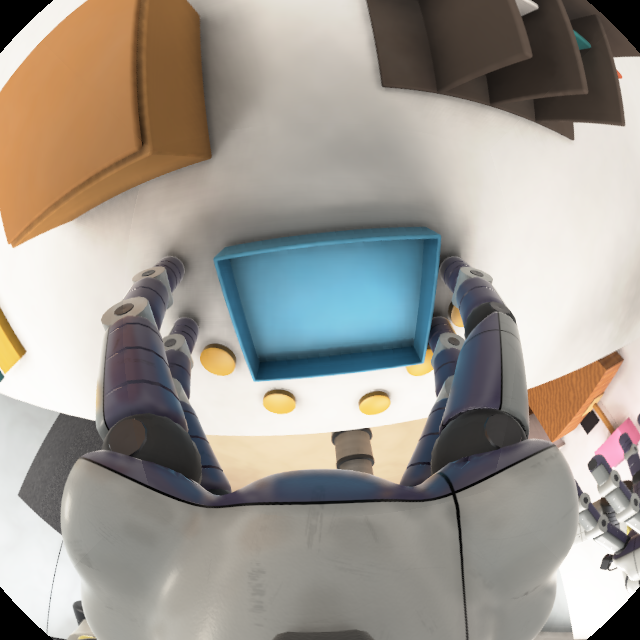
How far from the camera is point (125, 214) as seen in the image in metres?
0.157

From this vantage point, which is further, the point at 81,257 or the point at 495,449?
the point at 81,257

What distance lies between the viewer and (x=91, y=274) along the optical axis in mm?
181

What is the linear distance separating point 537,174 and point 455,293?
0.160 metres

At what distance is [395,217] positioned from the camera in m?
0.174

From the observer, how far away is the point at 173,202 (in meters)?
0.158

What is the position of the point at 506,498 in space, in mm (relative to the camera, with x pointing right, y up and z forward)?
(35, -34, 29)

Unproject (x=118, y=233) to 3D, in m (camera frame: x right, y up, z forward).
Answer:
(-0.180, 0.077, 0.164)

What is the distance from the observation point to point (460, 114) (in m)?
0.125

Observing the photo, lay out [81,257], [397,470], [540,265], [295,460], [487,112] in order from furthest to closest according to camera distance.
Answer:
[397,470] → [295,460] → [540,265] → [81,257] → [487,112]

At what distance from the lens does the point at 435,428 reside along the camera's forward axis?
0.117m

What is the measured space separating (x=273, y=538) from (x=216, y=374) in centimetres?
24.3

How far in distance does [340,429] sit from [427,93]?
1.230 ft

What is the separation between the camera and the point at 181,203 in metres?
0.159

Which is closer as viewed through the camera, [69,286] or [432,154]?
[432,154]

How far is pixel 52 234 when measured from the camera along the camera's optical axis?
0.149m

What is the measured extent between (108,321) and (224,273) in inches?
3.75

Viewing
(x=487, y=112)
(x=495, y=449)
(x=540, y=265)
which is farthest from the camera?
(x=540, y=265)

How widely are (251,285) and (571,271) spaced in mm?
370

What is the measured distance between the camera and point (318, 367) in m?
0.228

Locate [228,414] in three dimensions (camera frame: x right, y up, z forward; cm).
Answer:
(-11.8, -12.2, 29.4)

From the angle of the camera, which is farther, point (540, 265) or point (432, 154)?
point (540, 265)

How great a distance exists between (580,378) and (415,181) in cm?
171.3
